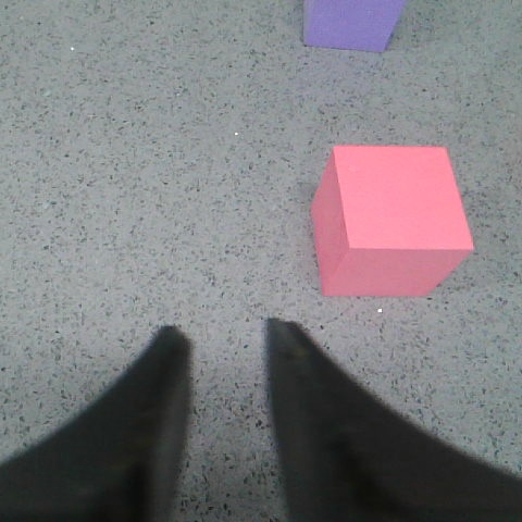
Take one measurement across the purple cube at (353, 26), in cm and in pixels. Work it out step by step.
Actual span ≈ 6.5 cm
Endpoints: (302, 26), (395, 26)
Apparent span = 395 − 302 = 93 px
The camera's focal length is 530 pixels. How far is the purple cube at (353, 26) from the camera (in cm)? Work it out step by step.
Distance = focal length × actual span / apparent span = 530 × 6.5 / 93 = 37.0 cm
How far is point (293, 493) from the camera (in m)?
0.090
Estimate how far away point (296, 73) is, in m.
0.382
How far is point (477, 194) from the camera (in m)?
0.340
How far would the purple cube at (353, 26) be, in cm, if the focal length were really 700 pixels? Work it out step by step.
Distance = focal length × actual span / apparent span = 700 × 6.5 / 93 = 48.9 cm
